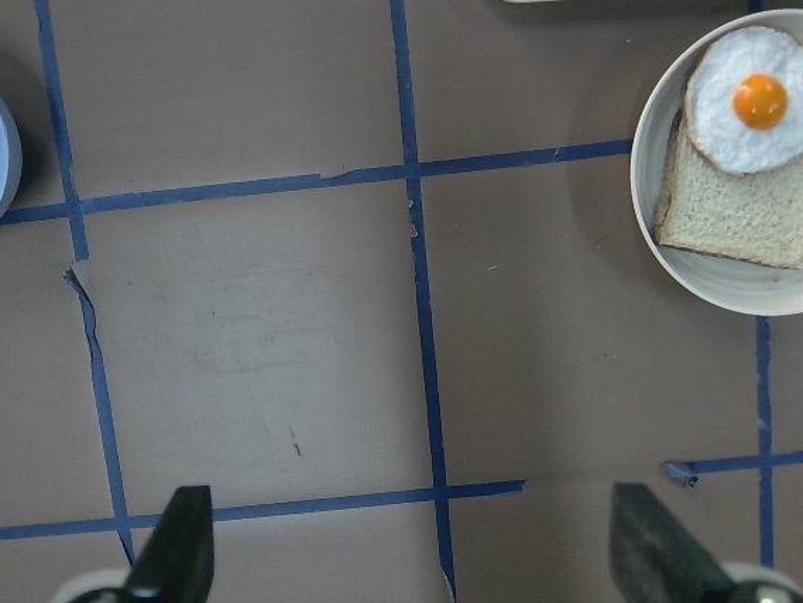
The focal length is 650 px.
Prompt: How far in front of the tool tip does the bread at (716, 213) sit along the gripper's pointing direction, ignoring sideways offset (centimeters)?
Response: ~28.5 cm.

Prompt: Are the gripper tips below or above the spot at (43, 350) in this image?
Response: Below.

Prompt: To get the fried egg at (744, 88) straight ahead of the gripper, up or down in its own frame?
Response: Up.

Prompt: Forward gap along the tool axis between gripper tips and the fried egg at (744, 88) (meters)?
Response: ~0.276 m.

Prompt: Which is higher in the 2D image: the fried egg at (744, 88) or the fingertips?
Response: The fried egg at (744, 88).

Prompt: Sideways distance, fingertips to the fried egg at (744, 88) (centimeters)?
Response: Right: 23.4 cm.

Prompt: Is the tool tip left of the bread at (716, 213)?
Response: Yes.

